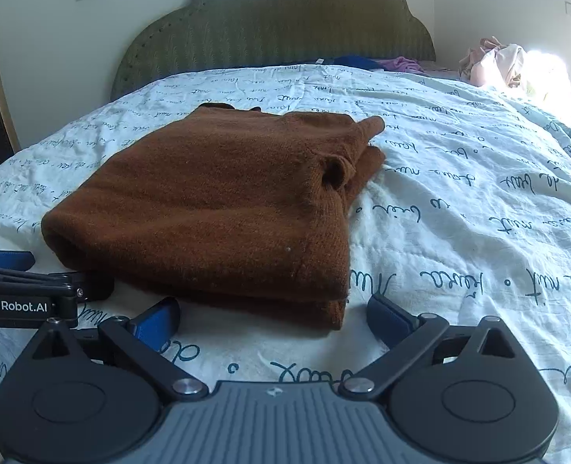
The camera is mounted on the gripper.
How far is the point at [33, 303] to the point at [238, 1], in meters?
Approximately 1.342m
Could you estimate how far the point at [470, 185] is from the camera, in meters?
Approximately 0.224m
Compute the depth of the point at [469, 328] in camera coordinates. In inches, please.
Approximately 3.2in
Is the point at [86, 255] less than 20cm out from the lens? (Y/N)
Y
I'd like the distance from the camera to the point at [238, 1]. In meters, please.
Approximately 0.957m
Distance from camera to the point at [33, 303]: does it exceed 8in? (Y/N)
N
